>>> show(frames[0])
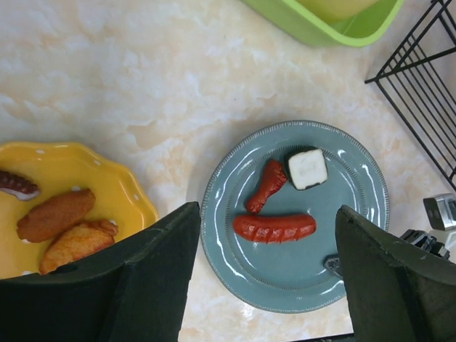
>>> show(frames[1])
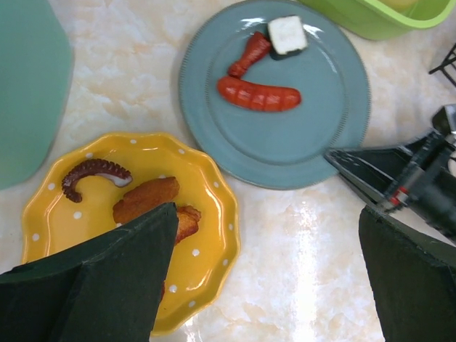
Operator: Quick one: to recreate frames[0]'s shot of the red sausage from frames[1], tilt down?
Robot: no
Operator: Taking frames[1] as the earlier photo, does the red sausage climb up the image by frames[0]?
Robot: no
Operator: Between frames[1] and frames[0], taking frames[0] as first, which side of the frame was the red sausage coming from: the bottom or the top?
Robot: the bottom
